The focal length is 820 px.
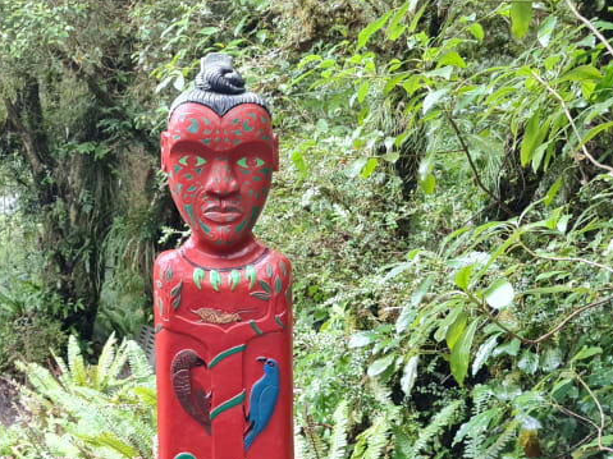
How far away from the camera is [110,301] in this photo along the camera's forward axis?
10896mm

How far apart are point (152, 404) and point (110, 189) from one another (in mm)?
6159

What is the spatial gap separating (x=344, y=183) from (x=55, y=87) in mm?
6335

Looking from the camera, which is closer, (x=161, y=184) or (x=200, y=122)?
(x=200, y=122)

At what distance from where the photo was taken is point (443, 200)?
14.0 ft

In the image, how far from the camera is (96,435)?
4.06 m

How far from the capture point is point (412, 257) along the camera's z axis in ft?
8.67

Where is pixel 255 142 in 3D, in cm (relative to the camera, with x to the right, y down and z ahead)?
(-16, -27, 260)

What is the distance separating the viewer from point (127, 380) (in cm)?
603

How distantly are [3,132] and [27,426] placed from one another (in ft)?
19.1

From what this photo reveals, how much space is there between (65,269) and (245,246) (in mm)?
8426

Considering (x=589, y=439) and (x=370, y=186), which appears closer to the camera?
(x=589, y=439)

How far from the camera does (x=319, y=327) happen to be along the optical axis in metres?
5.21

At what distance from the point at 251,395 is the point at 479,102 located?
1.39 meters

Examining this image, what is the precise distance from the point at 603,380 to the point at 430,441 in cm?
159

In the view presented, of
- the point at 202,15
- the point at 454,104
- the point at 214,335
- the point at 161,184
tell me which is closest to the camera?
the point at 214,335

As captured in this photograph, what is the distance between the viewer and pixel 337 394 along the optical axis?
440 centimetres

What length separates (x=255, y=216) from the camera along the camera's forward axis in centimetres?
266

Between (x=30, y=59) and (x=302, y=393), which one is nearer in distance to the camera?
(x=302, y=393)

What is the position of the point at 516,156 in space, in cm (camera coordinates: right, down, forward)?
(100, -34, 404)

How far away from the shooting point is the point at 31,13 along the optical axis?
7006mm

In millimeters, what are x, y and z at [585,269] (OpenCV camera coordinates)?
(983, 145, 2950)

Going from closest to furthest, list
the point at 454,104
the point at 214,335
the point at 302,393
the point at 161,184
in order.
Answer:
the point at 214,335 < the point at 454,104 < the point at 302,393 < the point at 161,184
